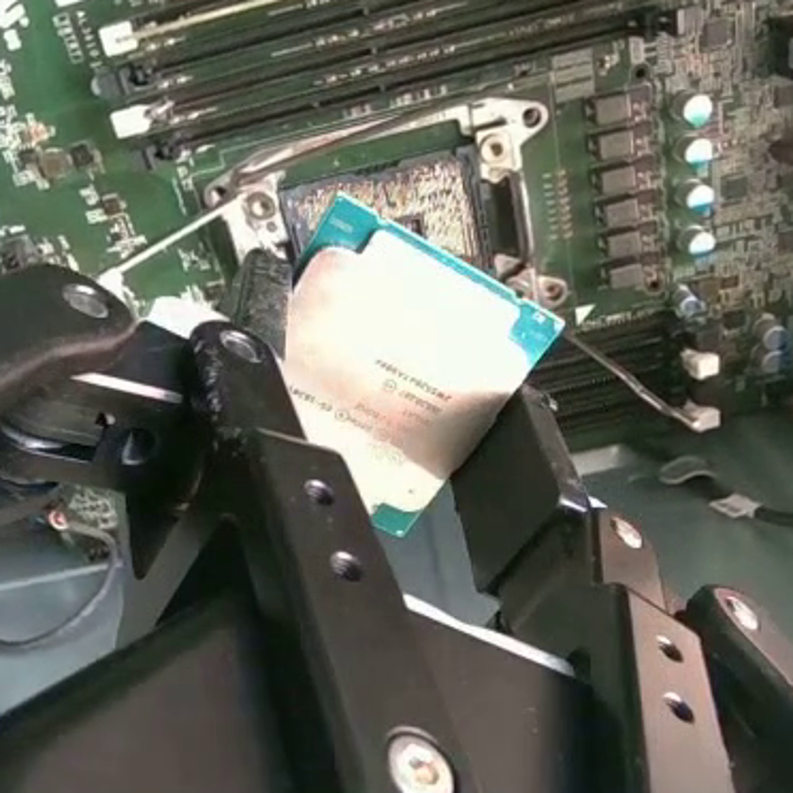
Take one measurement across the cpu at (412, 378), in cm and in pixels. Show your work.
Actual size ≈ 4.1 cm
Edges: (293, 286), (483, 433)
Apparent size = √((483 − 293)² + (433 − 286)²) = 240 px
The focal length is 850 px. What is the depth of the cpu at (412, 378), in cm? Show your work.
Distance = focal length × actual size / apparent size = 850 × 4.1 / 240 = 14.5 cm
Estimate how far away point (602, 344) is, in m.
0.28
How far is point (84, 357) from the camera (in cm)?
9.9
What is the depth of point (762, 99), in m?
0.24
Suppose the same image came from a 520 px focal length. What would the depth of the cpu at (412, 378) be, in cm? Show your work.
Distance = focal length × actual size / apparent size = 520 × 4.1 / 240 = 8.9 cm
